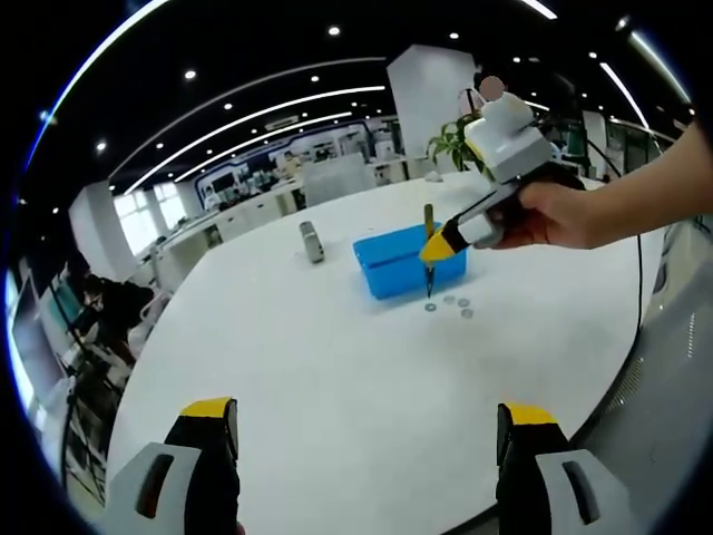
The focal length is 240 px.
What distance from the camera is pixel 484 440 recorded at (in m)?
0.153

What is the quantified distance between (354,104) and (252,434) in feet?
18.500

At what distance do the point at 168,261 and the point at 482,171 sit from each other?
309.3 cm

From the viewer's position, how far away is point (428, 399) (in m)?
0.204

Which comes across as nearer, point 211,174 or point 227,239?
point 227,239

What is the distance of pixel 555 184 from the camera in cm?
14.4

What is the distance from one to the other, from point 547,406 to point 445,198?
714mm

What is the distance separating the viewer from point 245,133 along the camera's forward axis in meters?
3.803

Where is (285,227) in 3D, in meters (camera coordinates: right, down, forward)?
(-0.319, -0.223, 0.840)

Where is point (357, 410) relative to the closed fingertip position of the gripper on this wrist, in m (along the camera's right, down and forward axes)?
(-0.016, 0.064, 0.095)

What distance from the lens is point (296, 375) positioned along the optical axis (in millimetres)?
263

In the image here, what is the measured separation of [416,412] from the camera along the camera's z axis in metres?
0.196

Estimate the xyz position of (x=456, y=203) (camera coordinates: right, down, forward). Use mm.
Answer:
(270, -259, 668)

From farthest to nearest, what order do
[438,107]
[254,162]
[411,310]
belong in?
[254,162] → [438,107] → [411,310]

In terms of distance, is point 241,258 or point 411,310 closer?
point 411,310

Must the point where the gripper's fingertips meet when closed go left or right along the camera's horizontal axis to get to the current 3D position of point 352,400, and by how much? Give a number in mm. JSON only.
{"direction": "left", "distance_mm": 21}

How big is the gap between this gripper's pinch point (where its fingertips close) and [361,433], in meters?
0.107

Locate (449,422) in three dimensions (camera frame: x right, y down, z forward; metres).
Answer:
(0.072, 0.122, 0.178)

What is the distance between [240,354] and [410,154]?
351.6 cm

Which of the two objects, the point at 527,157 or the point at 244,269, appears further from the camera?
the point at 244,269

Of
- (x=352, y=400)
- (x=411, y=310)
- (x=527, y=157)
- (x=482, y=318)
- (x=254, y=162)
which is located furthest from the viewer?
(x=254, y=162)

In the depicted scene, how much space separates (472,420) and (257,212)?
2.627 metres

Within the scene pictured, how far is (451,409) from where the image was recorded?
0.188 meters

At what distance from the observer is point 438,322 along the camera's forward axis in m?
0.286

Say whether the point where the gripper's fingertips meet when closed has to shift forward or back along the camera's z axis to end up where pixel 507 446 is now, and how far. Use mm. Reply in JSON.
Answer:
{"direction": "back", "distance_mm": 52}

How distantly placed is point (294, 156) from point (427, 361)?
5.356m

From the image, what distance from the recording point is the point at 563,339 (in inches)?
8.10
